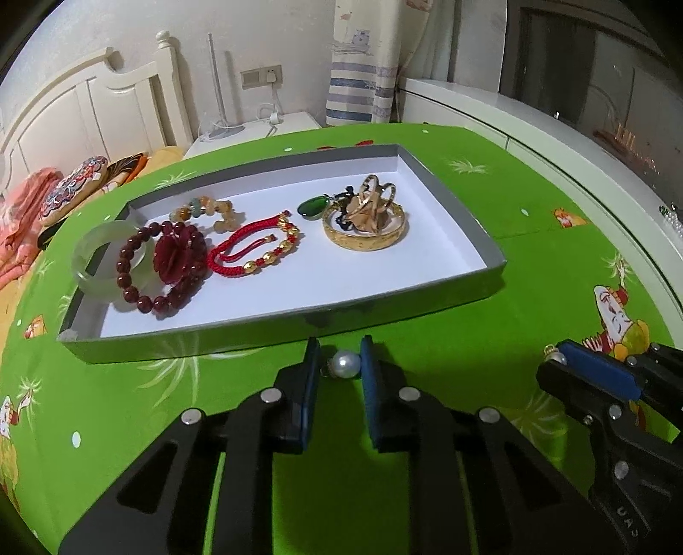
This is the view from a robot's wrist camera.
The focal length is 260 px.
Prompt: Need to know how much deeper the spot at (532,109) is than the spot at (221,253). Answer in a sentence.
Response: I'd say 0.298 meters.

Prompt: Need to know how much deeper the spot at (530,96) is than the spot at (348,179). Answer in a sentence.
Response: I'd say 0.312 meters.

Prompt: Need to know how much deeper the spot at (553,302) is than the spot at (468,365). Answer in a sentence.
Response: I'd say 0.020 meters.

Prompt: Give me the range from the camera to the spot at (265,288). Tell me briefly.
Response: 0.158 meters or so.

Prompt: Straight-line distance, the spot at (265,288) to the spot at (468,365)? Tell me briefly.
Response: roughly 0.126 meters

